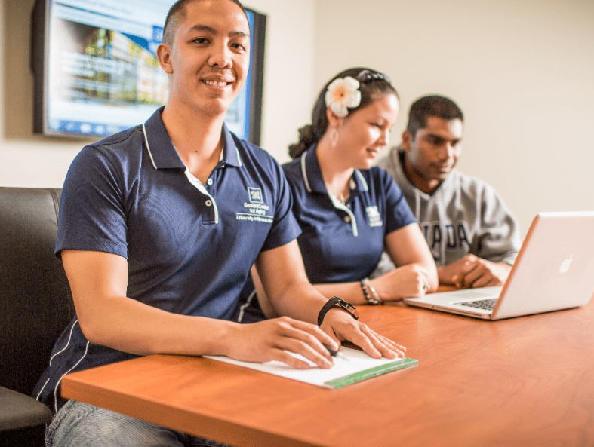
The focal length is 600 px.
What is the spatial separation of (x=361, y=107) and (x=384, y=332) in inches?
36.5

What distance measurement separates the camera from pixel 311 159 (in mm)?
1887

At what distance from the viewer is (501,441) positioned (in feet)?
2.20

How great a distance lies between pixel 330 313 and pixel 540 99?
222cm

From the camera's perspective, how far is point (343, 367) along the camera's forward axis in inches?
36.1

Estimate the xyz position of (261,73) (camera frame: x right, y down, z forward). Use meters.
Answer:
(-0.18, -0.77, 3.04)

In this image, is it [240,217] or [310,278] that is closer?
[240,217]

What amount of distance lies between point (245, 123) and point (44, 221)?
5.82 feet

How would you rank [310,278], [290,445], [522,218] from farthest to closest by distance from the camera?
[522,218]
[310,278]
[290,445]

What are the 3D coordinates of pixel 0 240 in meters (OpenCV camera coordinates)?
(-0.61, 0.03, 1.23)

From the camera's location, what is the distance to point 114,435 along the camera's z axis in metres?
0.93

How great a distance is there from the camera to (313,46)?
352 centimetres

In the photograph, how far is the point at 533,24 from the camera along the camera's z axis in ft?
9.51

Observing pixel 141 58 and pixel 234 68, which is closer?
pixel 234 68

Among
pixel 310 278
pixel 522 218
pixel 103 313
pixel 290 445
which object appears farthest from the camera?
pixel 522 218

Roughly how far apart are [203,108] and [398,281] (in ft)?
2.22

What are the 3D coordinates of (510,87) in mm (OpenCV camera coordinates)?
(1066, -682, 2976)

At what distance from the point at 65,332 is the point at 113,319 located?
1.00ft

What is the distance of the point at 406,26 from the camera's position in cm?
326

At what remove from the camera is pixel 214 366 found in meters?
0.91

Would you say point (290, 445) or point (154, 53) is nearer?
point (290, 445)

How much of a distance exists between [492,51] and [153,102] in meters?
1.71

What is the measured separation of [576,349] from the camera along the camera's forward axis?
114cm
